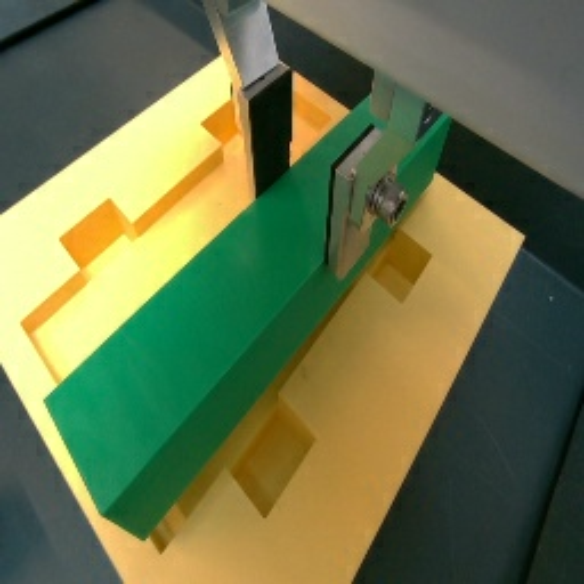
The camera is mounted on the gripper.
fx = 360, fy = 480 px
1. Given the spot at (x=290, y=206) and the spot at (x=484, y=384), return the one closer to the camera.
Going with the spot at (x=290, y=206).
2. Tell me the distance from the viewpoint to the spot at (x=179, y=484). I need it in centimeters.
It's 12.0 cm away.
3. For this image, is the spot at (x=546, y=430) less than 9 cm away from the camera?
no
4. distance from camera to the spot at (x=147, y=377)? I need it in centimeters.
Estimated at 11.2 cm.
5. Find the distance between the spot at (x=211, y=76) and the camera. I need it in centimeters.
It's about 26.1 cm away.
6. So how far is the spot at (x=179, y=484) from the spot at (x=147, y=377)? I need it in centimeters.
~3.1 cm
7. The spot at (x=108, y=313) — depth? I need it in centimeters.
The camera is 18.7 cm from the spot at (x=108, y=313).
